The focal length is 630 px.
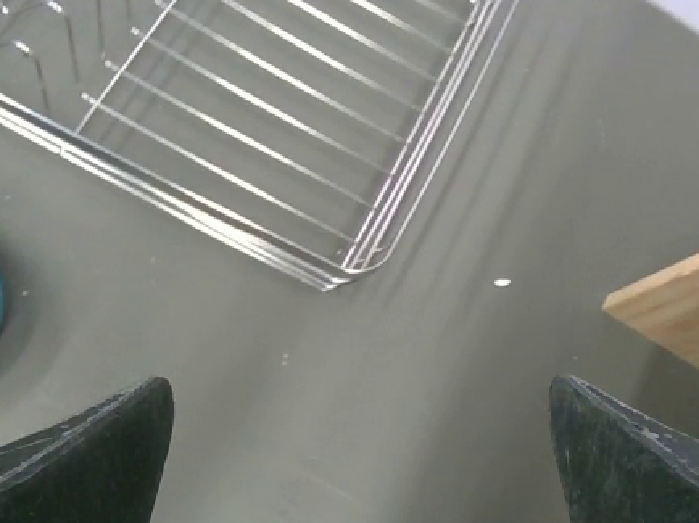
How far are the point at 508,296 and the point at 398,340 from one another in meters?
0.093

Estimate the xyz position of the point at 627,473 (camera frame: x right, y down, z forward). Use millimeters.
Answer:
(47, 36, 102)

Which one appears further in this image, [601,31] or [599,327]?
[601,31]

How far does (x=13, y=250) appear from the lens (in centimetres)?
41.0

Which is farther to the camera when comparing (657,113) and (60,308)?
(657,113)

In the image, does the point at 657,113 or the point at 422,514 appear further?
the point at 657,113

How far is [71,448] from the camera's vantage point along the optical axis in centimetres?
9.9

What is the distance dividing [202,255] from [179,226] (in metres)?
0.025

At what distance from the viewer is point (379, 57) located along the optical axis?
1.660 feet

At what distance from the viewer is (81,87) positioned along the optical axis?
452mm

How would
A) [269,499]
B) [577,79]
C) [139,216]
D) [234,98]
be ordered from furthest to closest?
[577,79] → [234,98] → [139,216] → [269,499]

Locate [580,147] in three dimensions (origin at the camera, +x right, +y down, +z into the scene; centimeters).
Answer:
(19.2, -9.4, 52.1)

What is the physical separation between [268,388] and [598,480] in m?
0.318

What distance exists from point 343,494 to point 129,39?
0.354 meters

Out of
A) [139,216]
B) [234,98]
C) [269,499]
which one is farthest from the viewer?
[234,98]

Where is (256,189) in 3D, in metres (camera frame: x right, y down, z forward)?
(-0.065, -0.051, 0.454)

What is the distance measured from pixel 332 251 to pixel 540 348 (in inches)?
6.66

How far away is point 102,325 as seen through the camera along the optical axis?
1.331 ft

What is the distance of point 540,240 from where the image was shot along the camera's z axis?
1.598 feet

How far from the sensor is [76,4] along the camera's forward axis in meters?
0.471

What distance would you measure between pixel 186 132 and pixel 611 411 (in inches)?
15.66

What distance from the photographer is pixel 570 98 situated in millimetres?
535

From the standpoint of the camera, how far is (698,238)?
518mm
